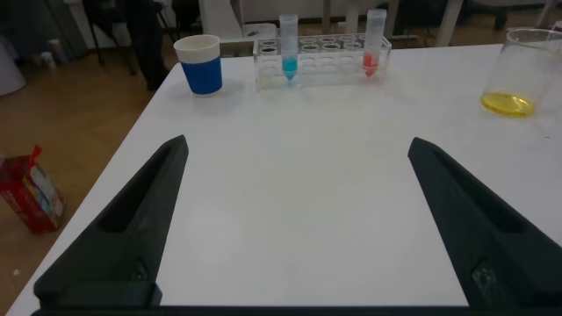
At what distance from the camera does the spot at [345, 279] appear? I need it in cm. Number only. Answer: 25.3
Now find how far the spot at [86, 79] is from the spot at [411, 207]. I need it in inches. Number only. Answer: 110.8
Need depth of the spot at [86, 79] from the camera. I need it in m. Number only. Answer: 2.386
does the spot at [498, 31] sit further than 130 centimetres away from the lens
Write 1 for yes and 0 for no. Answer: 1
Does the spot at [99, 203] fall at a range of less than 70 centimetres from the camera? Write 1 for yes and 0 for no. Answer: 1
